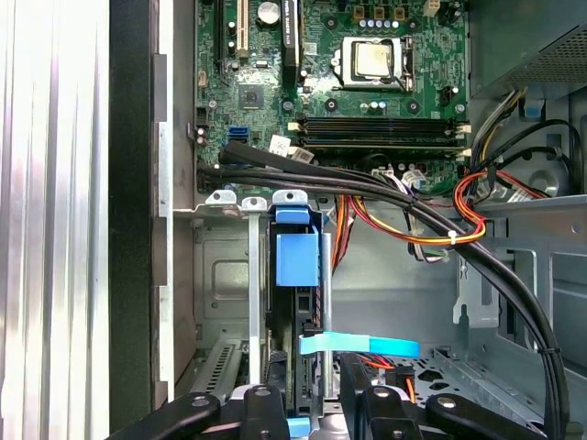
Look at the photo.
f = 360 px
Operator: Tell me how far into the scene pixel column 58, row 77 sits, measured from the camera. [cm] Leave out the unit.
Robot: 33.0
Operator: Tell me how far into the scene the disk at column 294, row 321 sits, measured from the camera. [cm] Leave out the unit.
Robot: 18.6
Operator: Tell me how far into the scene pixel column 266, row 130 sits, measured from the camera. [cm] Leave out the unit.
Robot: 32.3
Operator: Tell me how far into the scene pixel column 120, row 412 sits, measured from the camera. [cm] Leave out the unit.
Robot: 16.0
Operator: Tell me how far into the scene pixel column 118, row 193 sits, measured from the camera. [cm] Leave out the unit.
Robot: 16.1
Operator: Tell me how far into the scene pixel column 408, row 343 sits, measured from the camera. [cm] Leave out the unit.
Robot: 18.3
